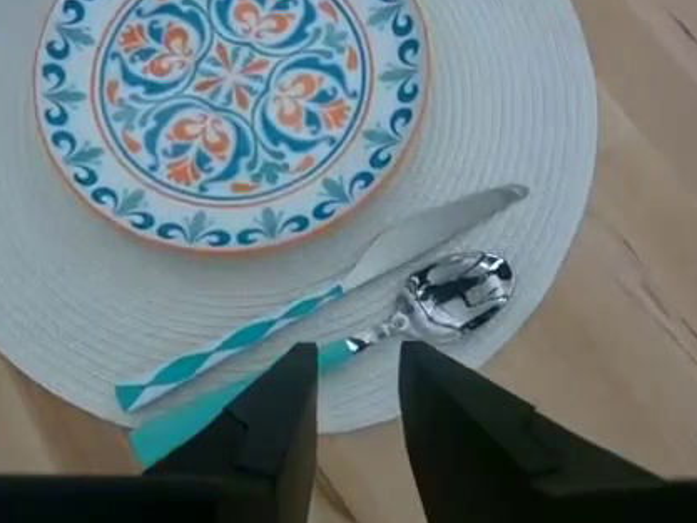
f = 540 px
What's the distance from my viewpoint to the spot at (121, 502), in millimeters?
32mm
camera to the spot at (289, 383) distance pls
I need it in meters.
0.081m
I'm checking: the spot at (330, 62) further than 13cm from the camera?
yes
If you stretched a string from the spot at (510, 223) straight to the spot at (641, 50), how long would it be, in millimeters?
128mm
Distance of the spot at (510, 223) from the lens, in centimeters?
28.6cm
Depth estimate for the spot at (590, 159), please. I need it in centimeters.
29.7cm
